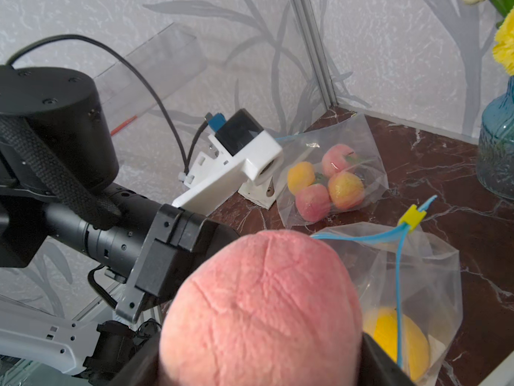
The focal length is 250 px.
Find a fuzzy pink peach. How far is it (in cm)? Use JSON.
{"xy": [261, 334], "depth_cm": 6.8}
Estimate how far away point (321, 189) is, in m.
0.51
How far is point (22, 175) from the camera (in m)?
0.15
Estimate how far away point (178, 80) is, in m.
0.60
